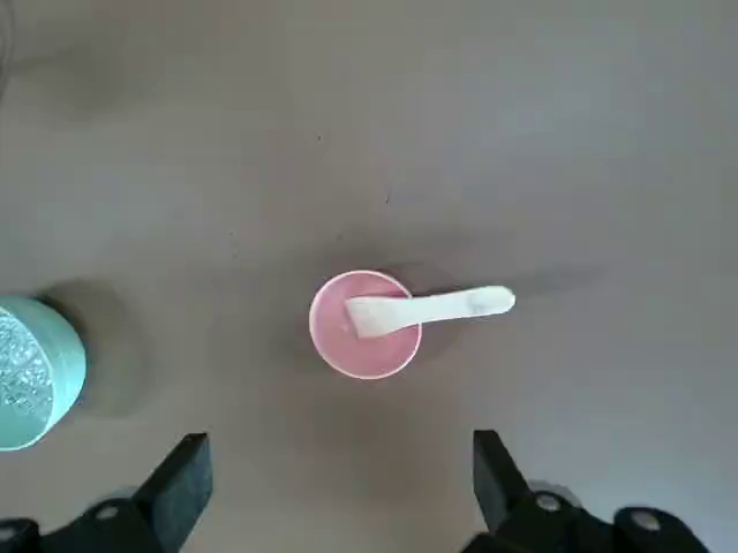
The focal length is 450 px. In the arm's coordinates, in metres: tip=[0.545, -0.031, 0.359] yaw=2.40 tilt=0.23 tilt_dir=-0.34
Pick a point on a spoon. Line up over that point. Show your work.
Spoon: at (377, 316)
Going straight down, the gripper lands at: (432, 263)
Offset right in the picture ≈ -0.059 m
Offset up in the picture ≈ -0.060 m
Picture right, in the arm's axes = (cos(yaw), sin(yaw)) = (cos(2.40), sin(2.40)) = (-0.737, 0.675)
Picture up, in the arm's axes = (-sin(yaw), cos(yaw)) = (-0.675, -0.737)
Move = offset right · picture right + offset up · picture up = -0.059 · (-0.737, 0.675) + (-0.060) · (-0.675, -0.737) = (0.084, 0.004) m
Target = tip + move = (0.545, -0.031) + (0.084, 0.004) = (0.629, -0.027) m
Length of the move = √(0.084² + 0.004²) = 0.084 m
Lined up before moving (within 0.02 m)? 0.084 ≥ 0.02, so no
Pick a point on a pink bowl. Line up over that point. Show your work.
Pink bowl: at (360, 357)
Going straight down, the gripper lands at: (432, 263)
Offset right in the picture ≈ -0.075 m
Offset up in the picture ≈ -0.103 m
Picture right, in the arm's axes = (cos(yaw), sin(yaw)) = (cos(2.40), sin(2.40)) = (-0.737, 0.675)
Picture up, in the arm's axes = (-sin(yaw), cos(yaw)) = (-0.675, -0.737)
Move = offset right · picture right + offset up · picture up = -0.075 · (-0.737, 0.675) + (-0.103) · (-0.675, -0.737) = (0.125, 0.025) m
Target = tip + move = (0.545, -0.031) + (0.125, 0.025) = (0.670, -0.006) m
Length of the move = √(0.125² + 0.025²) = 0.127 m
Lined up before moving (within 0.02 m)? 0.127 ≥ 0.02, so no
